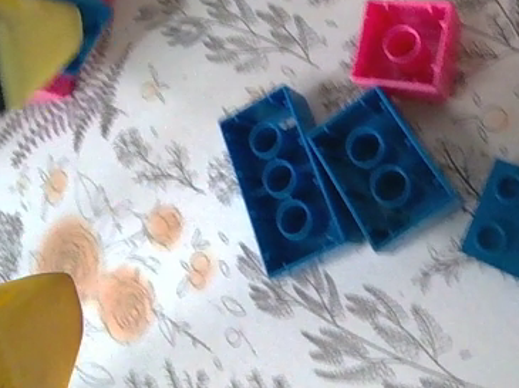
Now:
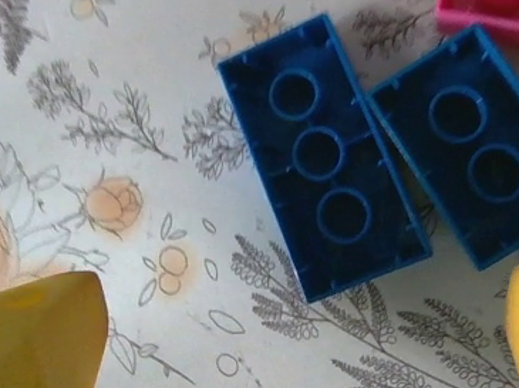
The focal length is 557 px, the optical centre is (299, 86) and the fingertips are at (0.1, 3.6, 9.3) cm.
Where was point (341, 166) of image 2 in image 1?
[294, 187]
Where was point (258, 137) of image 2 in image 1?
[243, 170]
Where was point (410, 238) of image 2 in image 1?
[333, 232]
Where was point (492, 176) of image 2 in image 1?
[388, 189]
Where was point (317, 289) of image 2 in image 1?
[274, 269]
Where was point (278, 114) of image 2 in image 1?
[256, 154]
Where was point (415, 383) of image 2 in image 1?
[356, 346]
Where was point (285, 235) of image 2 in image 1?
[257, 235]
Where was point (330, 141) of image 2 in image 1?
[287, 170]
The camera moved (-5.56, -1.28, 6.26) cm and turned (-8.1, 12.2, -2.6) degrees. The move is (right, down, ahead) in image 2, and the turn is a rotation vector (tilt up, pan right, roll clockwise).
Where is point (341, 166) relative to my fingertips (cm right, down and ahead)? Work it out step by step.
Match in image 1: (294, 187)
Lens distortion: small
Without the rotation = (294, 187) rotated by (8.1, -12.2, 2.6) degrees = (171, 105)
Shift in x = 171 - 341 = -170 px
Pixels from centre = 171 - 299 = -128 px
Depth = (focal length * move right - pixels from centre * move ahead) / shift = (557 * (-5.56) - (-128) * 6.26) / (-170) = (-3096.92 - (-801.28)) / (-170) = -2295.64 / (-170) = 13.5 cm
Right of the camera = (x - centre x) * depth / focal length = (341 - 299) * 13.5 / 557 = 1.0 cm
Down from the camera = (y - centre y) * depth / focal length = (166 - 86) * 13.5 / 557 = 1.9 cm
From the fingertips = (right, down, depth) - fingertips = (1.0, 1.9, 13.5) - (0.1, 3.6, 9.3) = (0.9, -1.7, 4.2) cm
Between the fingers? no
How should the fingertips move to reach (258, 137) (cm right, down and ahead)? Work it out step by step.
Match in image 1: (243, 170)
Lens distortion: small
Without the rotation = (243, 170) rotated by (8.1, -12.2, 2.6) degrees = (118, 87)
Shift in x = 118 - 258 = -140 px
Pixels from centre = 118 - 299 = -181 px
Depth = (focal length * move right - pixels from centre * move ahead) / shift = (557 * (-5.56) - (-181) * 6.26) / (-140) = (-3096.92 - (-1133.06)) / (-140) = -1963.86 / (-140) = 14.0 cm
Right of the camera = (x - centre x) * depth / focal length = (258 - 299) * 14.0 / 557 = -1.0 cm
Down from the camera = (y - centre y) * depth / focal length = (137 - 86) * 14.0 / 557 = 1.3 cm
From the fingertips = (right, down, depth) - fingertips = (-1.0, 1.3, 14.0) - (0.1, 3.6, 9.3) = (-1.1, -2.3, 4.7) cm
Between the fingers? no
